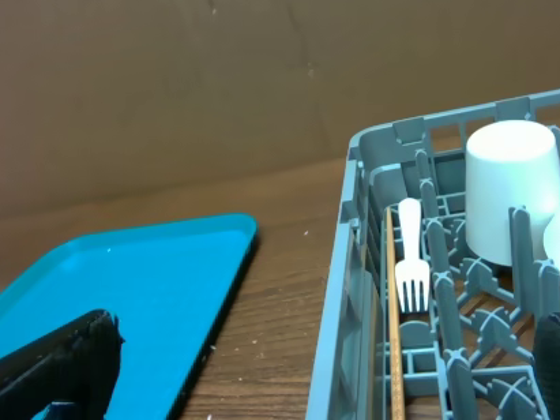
> So is the white cup at <512, 158> left of the fingers, or right of them?
Easy: right.
> remaining fingertip advance to the white plastic fork?
7.8 inches more.
> The white plastic fork sits on which side of the fingers, left or right?
It's right for the white plastic fork.
> How far does the thin wooden stick sit from the gripper fingertips?
approx 7.6 inches
> Is the white cup at <512, 158> beyond where the jaws end up after a 14 inches advance along their pointing direction?
no
